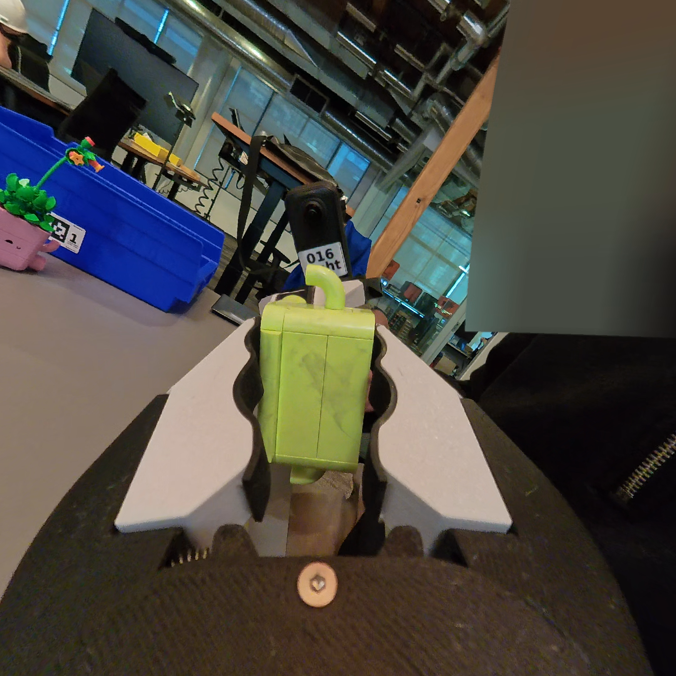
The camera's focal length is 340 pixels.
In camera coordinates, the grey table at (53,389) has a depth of 8.4 inches.
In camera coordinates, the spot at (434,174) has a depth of 108.5 inches.
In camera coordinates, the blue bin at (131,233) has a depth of 14.8 inches.
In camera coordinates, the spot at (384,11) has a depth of 145.3 inches.
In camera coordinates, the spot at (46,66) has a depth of 116.6 inches.
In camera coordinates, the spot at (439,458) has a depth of 2.9 inches.
